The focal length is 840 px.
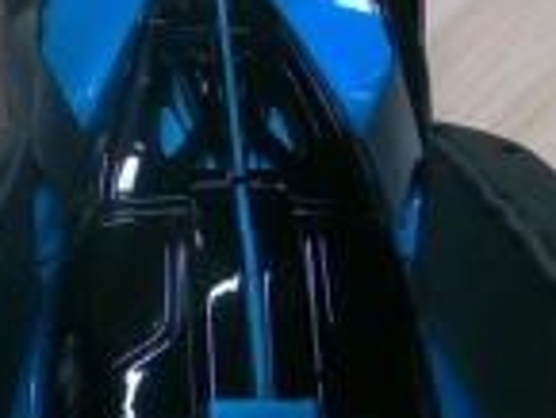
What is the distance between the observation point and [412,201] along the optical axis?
0.099m

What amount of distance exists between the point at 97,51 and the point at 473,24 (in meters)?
0.100

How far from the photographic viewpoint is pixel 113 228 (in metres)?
0.087

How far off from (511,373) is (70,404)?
4.0cm

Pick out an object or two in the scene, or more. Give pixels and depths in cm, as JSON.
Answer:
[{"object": "blue toy car", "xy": [220, 312], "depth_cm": 8.1}]

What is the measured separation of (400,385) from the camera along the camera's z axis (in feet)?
0.276

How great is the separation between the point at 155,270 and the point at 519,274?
1.33 inches

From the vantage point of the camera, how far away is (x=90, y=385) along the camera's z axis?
79 millimetres

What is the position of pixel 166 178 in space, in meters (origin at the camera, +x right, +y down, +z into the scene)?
(-0.012, -0.003, 0.090)

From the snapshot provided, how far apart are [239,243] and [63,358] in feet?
0.069

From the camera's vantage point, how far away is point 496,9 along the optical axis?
0.598ft

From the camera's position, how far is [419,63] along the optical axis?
115mm

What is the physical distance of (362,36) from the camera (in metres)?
0.112

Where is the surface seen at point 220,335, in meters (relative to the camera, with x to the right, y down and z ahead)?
(-0.006, 0.012, 0.080)

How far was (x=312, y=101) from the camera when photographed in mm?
99
